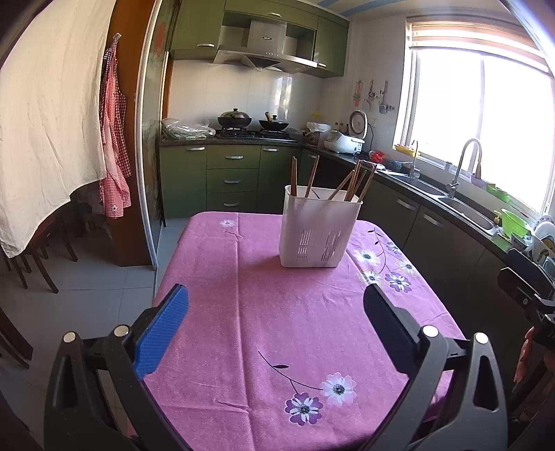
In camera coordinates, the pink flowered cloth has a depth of 12.4 inches.
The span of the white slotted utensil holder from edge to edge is 5.6 inches.
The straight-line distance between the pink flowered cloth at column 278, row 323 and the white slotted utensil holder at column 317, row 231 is 7.2 inches.
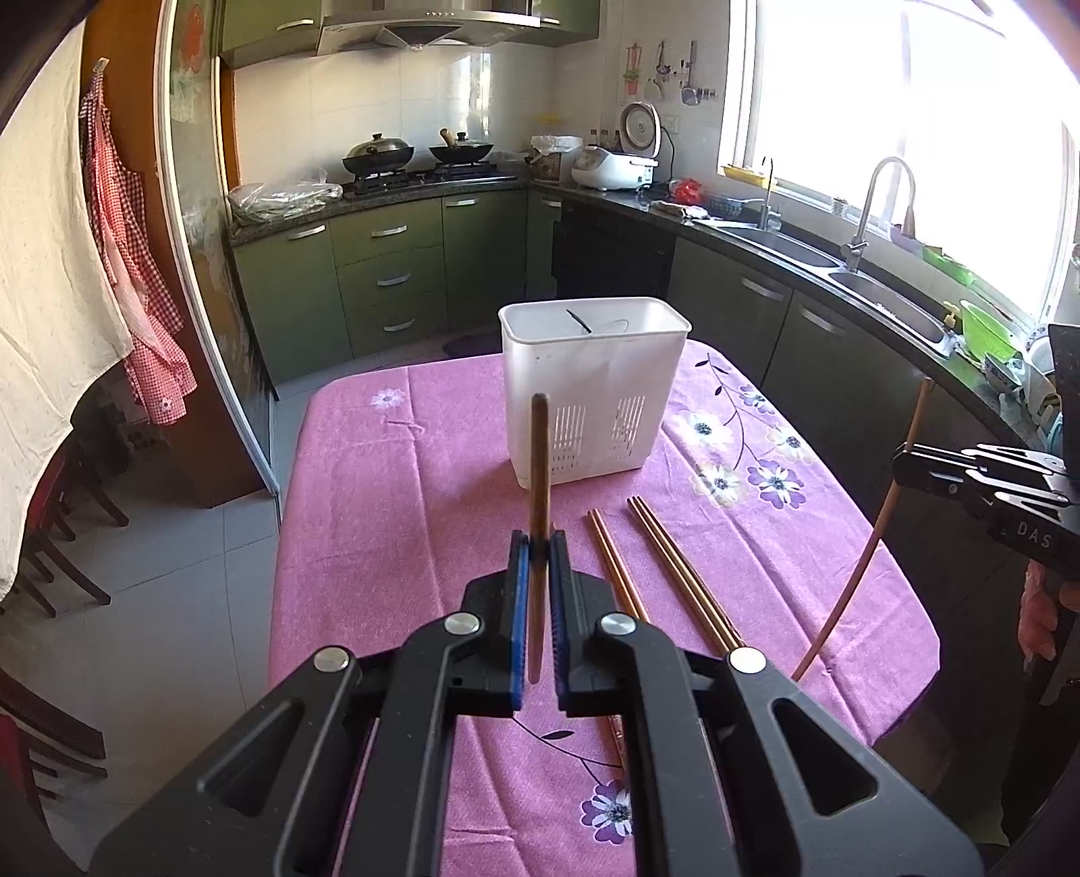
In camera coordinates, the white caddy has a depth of 12.6 inches.
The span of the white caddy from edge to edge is 5.5 inches.
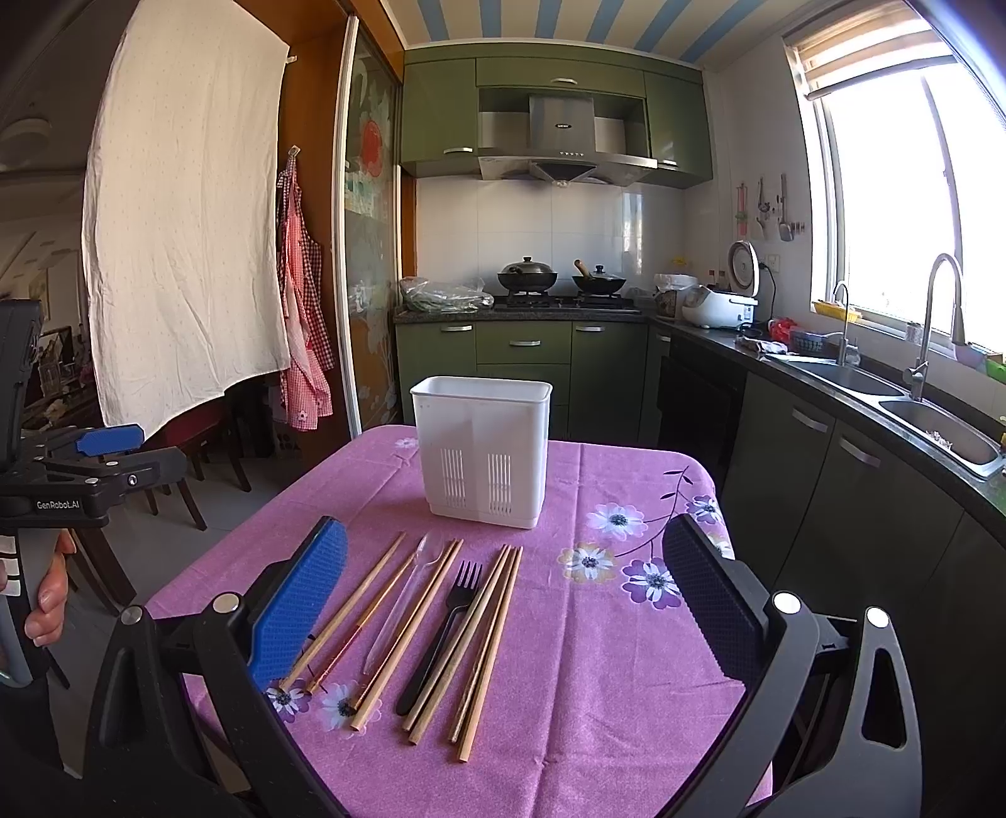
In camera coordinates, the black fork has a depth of 11.3 inches.
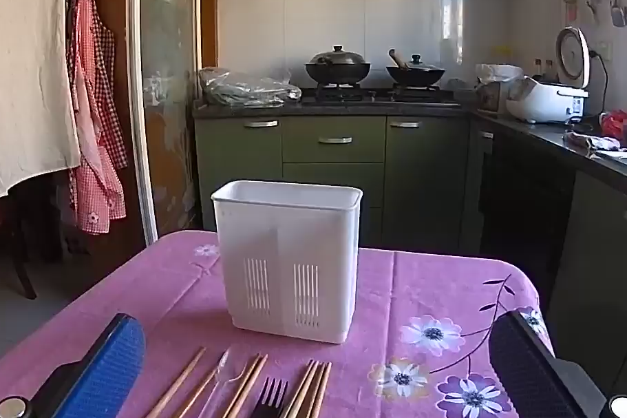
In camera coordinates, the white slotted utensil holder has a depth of 16.2 inches.
